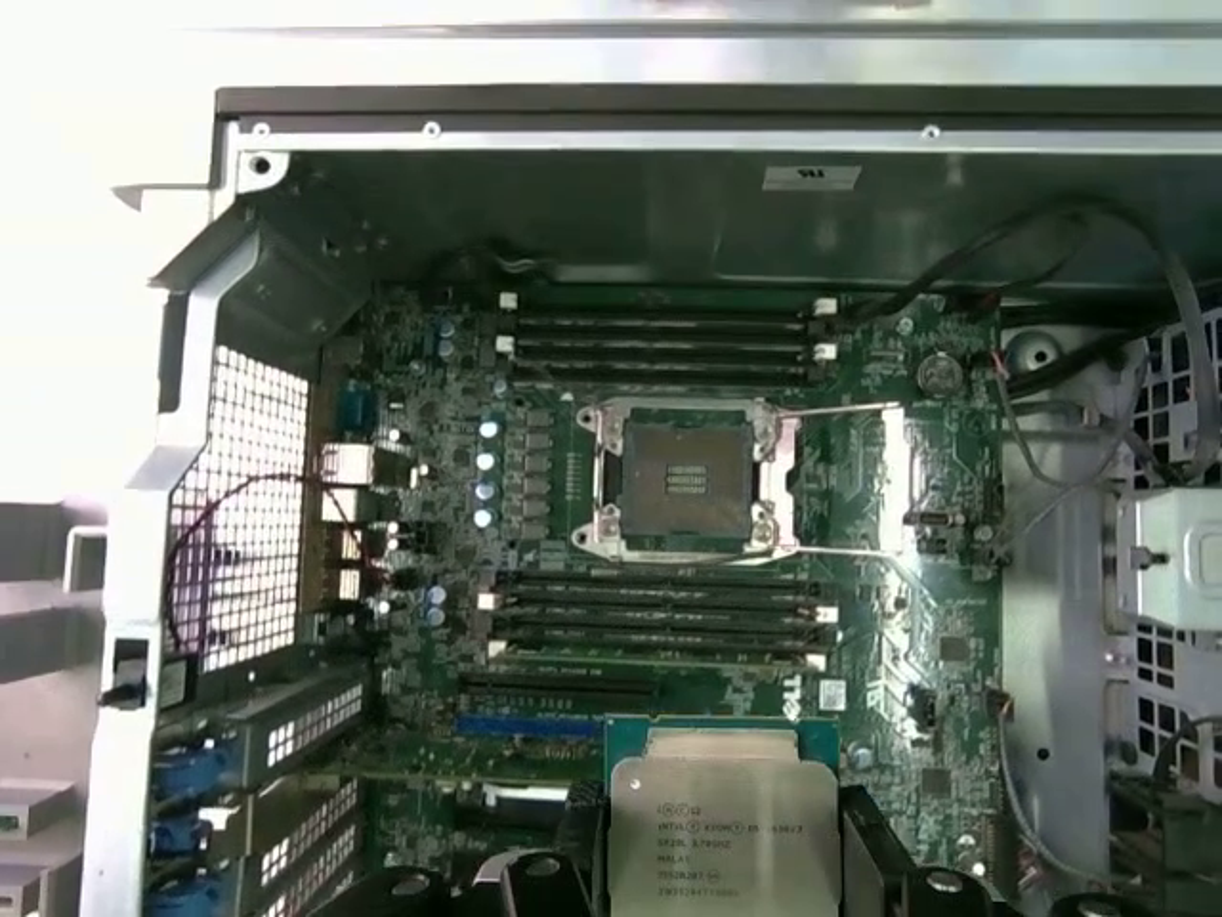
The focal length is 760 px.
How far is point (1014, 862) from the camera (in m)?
0.325
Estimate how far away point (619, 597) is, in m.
0.343
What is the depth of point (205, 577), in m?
0.248
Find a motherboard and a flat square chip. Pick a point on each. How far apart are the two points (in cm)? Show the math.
Motherboard: pixel (917, 575), depth: about 33.9 cm
Flat square chip: pixel (724, 833), depth: about 13.3 cm
Gap across the image: about 12.0 cm
Depth gap = 33.9 - 13.3 = 20.6 cm
Total distance = sqrt(gap across the image^2 + depth gap^2) = sqrt(12.0^2 + 20.6^2) = 23.8 cm
